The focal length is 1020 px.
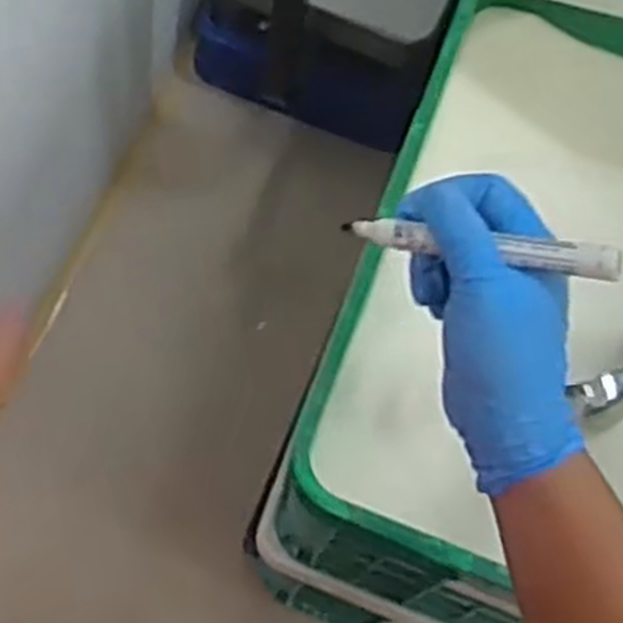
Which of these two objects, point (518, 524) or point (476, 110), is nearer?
point (518, 524)

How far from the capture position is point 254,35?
163.4cm

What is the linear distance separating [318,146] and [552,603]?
145.7 centimetres

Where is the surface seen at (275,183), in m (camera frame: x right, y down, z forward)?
(-0.069, -0.244, 1.922)

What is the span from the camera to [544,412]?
49.5 centimetres

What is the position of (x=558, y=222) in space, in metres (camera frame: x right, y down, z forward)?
(0.269, -0.100, 1.140)

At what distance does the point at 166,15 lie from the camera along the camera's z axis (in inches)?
65.56

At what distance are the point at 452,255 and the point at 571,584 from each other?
0.548ft

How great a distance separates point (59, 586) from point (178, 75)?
93.6cm

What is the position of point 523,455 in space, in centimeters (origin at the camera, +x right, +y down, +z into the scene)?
(9.7, 6.5, 48.9)

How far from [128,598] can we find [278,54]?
102.8cm

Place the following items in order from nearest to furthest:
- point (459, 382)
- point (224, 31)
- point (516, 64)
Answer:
1. point (459, 382)
2. point (516, 64)
3. point (224, 31)

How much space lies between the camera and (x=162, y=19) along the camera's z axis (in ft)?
5.406

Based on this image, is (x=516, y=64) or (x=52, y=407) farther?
(x=52, y=407)

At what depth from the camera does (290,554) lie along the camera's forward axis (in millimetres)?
1103

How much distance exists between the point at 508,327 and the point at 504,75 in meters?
0.698

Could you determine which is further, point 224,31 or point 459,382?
point 224,31

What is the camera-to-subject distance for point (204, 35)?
68.80 inches

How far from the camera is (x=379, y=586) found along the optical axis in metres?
1.070

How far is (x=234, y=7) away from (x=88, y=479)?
876mm

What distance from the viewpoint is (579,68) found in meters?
1.121

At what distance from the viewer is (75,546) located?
1855mm

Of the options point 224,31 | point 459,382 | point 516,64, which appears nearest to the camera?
point 459,382
